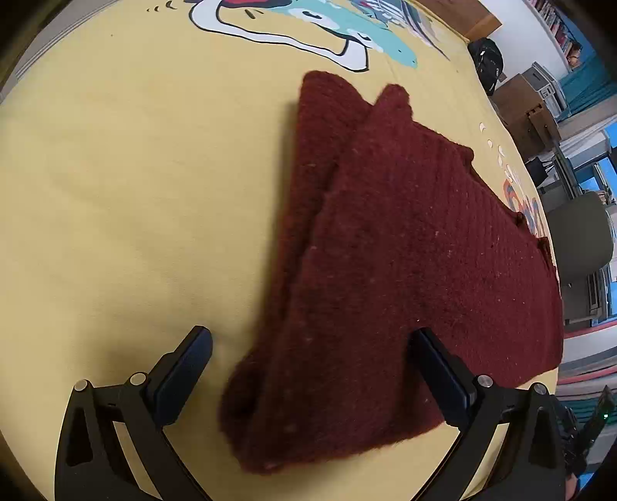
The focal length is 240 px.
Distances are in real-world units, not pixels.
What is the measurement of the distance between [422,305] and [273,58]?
0.228m

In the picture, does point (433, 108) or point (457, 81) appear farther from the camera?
point (457, 81)

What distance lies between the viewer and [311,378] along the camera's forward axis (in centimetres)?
8.8

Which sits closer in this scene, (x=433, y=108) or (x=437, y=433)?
(x=437, y=433)

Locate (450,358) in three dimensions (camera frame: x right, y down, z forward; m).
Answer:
(0.057, 0.040, 0.078)

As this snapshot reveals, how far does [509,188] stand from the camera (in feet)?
0.975

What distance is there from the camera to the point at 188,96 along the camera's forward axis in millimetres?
118

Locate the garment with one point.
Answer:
(405, 239)

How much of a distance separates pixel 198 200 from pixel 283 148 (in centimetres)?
6.2

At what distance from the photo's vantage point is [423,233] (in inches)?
4.86

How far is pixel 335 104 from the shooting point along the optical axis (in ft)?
0.382

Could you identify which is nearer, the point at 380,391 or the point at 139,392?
the point at 139,392

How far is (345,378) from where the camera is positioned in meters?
0.092

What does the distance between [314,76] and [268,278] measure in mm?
121

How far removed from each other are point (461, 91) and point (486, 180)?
371 millimetres

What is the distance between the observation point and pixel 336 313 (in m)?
0.098

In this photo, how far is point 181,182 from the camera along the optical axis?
0.107 metres

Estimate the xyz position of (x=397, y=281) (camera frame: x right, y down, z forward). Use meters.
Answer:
(0.043, 0.011, 0.112)
